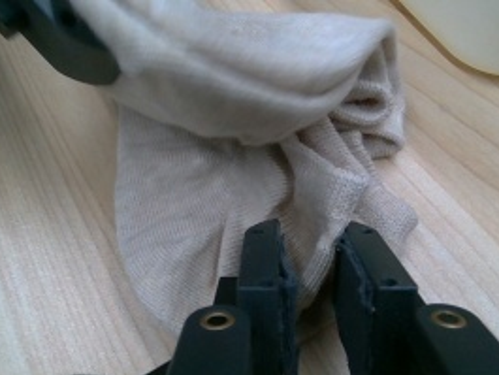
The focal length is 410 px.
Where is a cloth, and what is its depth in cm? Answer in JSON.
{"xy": [257, 95], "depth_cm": 8.6}
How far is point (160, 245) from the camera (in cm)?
10.0
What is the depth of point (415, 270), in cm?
11.7
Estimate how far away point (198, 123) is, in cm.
9.1
